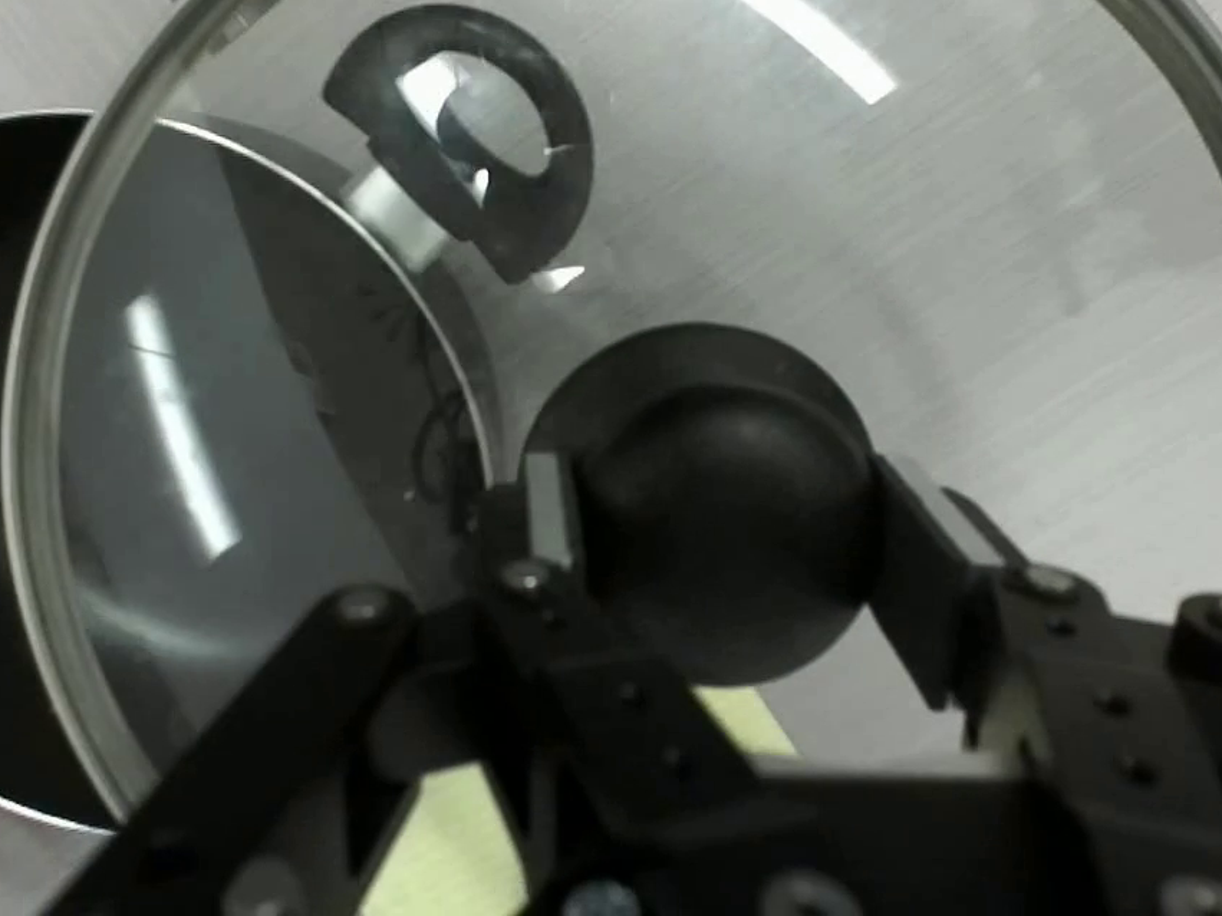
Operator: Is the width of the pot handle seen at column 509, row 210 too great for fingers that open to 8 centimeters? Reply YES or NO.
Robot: NO
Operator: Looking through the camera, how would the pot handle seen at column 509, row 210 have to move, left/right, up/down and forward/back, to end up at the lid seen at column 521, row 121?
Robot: right: 0.3 centimeters, up: 1.8 centimeters and back: 0.2 centimeters
